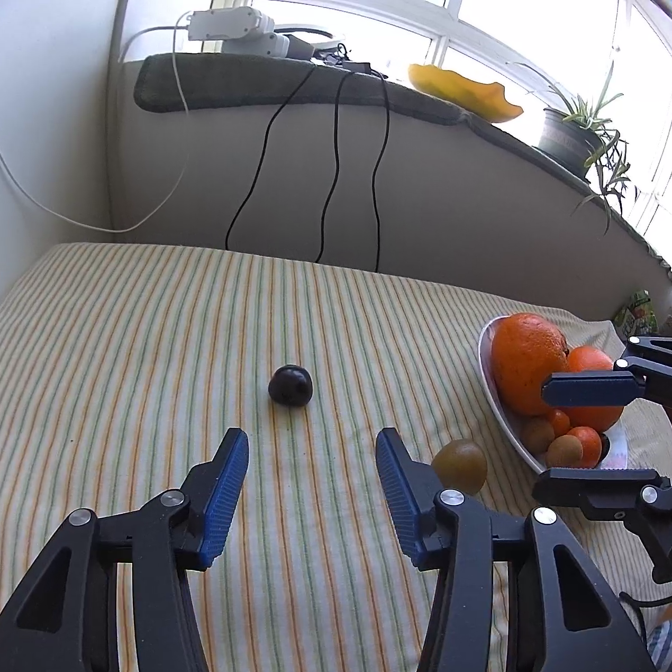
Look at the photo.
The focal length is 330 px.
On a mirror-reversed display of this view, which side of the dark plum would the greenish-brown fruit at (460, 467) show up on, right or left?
Left
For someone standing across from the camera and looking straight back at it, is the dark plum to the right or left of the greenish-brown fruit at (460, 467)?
Right
